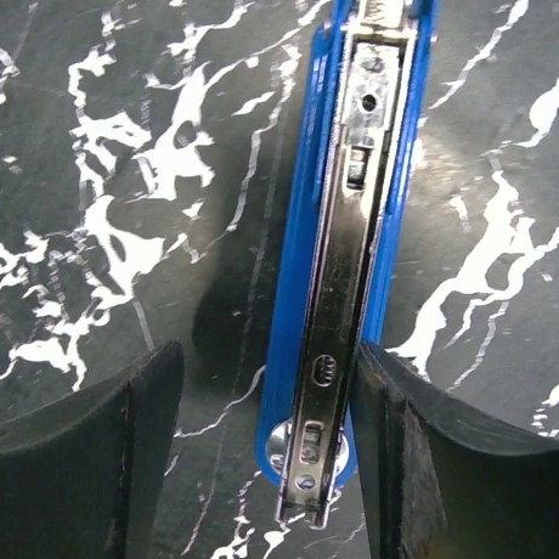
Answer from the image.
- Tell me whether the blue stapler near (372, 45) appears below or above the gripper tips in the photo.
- Above
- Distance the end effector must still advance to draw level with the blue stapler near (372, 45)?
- 1.2 inches
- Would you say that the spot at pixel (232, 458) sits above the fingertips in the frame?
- No
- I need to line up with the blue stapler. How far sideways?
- Right: 1.1 inches
